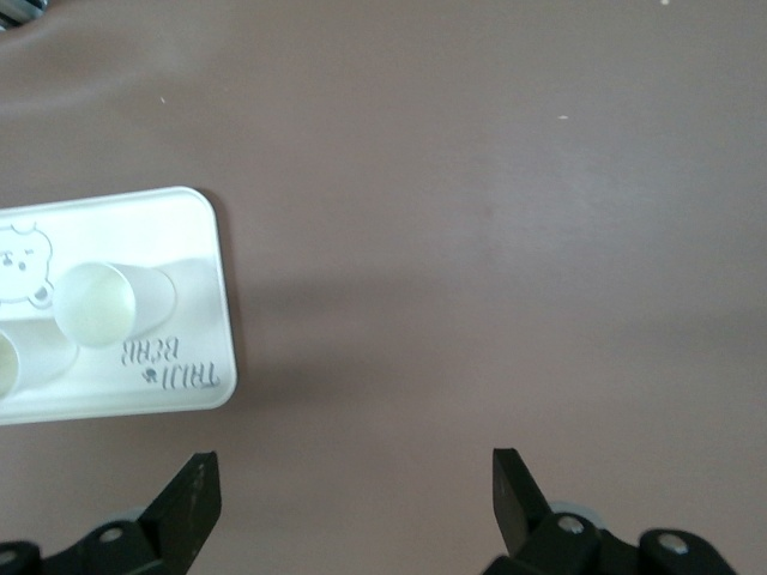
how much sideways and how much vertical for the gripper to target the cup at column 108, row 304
Left by 23.7 centimetres, up by 1.6 centimetres.

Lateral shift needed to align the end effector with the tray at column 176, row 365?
Left by 19.9 centimetres.

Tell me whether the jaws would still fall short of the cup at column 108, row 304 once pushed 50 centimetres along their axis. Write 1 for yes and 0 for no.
0

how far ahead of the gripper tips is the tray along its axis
30.2 centimetres.

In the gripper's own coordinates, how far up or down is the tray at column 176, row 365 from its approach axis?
Down by 5.3 centimetres.

